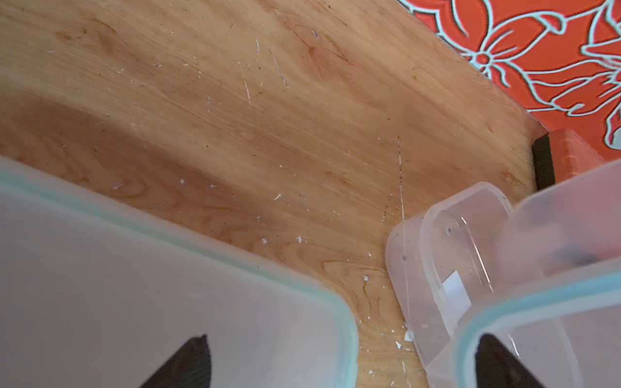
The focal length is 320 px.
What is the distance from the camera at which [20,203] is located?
0.561 feet

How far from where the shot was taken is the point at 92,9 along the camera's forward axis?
0.688 ft

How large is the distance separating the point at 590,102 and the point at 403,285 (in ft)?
1.738

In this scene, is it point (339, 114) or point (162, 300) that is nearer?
point (162, 300)

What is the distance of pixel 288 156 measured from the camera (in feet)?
0.836

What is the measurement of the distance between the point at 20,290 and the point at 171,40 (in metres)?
0.161

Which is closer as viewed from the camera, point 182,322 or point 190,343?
point 190,343

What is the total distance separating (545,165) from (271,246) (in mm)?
444

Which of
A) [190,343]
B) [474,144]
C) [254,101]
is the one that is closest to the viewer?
[190,343]

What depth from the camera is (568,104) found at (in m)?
0.529

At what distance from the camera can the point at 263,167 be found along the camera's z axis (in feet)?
0.792

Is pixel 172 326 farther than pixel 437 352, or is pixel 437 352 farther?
pixel 437 352

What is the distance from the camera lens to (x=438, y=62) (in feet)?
1.332

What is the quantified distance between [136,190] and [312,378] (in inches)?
6.06

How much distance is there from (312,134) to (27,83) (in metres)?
0.177

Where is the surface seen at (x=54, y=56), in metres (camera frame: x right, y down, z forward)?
(-0.145, -0.074, 0.193)

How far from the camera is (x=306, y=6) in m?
0.309

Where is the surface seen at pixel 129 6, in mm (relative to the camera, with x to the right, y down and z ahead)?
(-121, -119, 222)

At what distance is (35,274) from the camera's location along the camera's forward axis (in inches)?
6.58

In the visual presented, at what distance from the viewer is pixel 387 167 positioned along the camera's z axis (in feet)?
1.008

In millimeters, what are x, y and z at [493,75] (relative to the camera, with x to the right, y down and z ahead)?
(308, -186, 505)

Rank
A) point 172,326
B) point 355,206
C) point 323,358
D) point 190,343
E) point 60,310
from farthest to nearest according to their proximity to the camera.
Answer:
point 355,206 > point 323,358 > point 172,326 > point 60,310 > point 190,343

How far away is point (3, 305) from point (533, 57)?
0.621 meters
